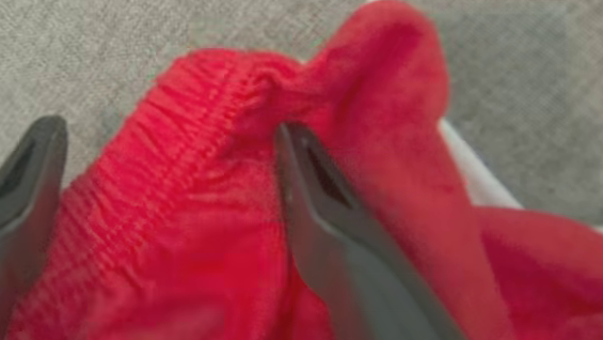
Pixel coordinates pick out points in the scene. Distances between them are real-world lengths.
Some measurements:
<question>Please compute the straight-line distance between the spot at [377, 320] and the spot at [300, 214]. Use a full sentence.</question>
<answer>The real-world distance between the spot at [377, 320] and the spot at [300, 214] is approximately 0.02 meters.</answer>
<question>When you look at this picture and think about how far things are from the camera, which would you say is nearer, the spot at [528, 192] or the spot at [377, 320]? Use a full sentence.</question>
<answer>Checking the spot at [528, 192] against the spot at [377, 320], the one with less depth is the spot at [377, 320].</answer>
<question>What's the camera depth reading for the red elastic waistband at pixel [209, 94]? Use a full sentence.</question>
<answer>The red elastic waistband at pixel [209, 94] lies at roughly 0.09 meters from the camera.</answer>
<question>how far away is the spot at [122, 56] from the camera in this shot
Use a full sentence.</question>
<answer>The camera is separated from the spot at [122, 56] by 0.11 meters.</answer>
